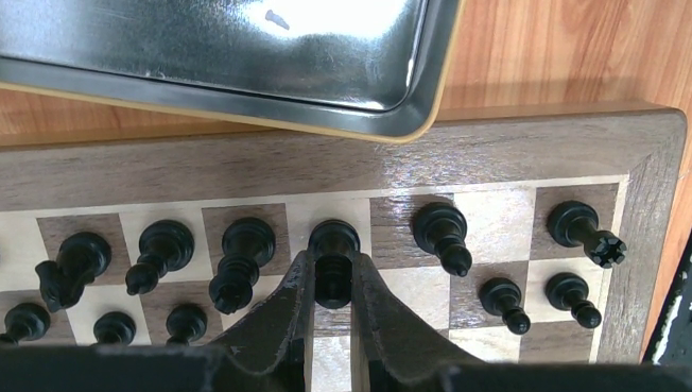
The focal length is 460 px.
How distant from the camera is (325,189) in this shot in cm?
16.6

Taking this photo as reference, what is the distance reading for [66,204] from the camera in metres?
0.164

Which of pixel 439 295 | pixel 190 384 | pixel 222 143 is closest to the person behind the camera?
pixel 190 384

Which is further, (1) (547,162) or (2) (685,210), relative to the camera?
(2) (685,210)

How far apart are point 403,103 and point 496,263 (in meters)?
0.071

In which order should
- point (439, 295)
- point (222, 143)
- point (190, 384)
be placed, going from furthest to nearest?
1. point (439, 295)
2. point (222, 143)
3. point (190, 384)

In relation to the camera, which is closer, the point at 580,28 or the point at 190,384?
the point at 190,384

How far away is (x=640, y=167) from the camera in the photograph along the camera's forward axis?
167mm

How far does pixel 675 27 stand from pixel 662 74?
1.7 centimetres

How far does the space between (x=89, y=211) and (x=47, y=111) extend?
1.83 inches

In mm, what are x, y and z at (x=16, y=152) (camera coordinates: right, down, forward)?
(-115, -15, 157)

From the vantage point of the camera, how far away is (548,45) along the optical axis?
17.5cm

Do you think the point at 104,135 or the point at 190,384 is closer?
the point at 190,384

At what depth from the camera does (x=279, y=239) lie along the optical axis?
0.172 m

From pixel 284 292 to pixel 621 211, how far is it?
13.8 centimetres

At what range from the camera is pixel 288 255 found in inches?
6.85

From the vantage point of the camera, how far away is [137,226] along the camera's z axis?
0.168 m

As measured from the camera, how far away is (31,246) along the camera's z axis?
6.65 inches

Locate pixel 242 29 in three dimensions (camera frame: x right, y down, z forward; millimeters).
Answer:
(-37, -60, 165)

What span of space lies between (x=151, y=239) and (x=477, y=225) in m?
0.119

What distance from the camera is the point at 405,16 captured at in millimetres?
165

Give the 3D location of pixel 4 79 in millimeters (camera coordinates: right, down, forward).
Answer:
(-94, -32, 125)

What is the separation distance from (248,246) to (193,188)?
2.9cm
